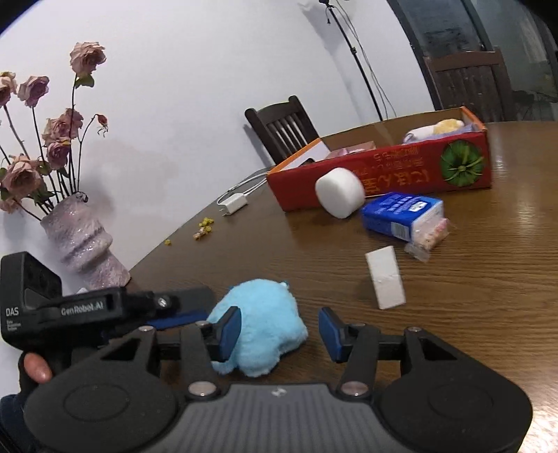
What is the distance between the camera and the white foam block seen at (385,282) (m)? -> It's roughly 0.174 meters from the lens.
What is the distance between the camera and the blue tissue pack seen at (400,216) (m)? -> It's roughly 0.218 meters from the lens.
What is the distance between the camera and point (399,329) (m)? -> It's roughly 0.156 meters from the lens.
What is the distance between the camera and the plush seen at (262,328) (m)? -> It's roughly 0.148 meters from the lens.
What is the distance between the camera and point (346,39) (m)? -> It's roughly 1.232 meters from the lens.
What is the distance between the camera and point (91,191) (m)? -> It's roughly 0.524 meters from the lens.
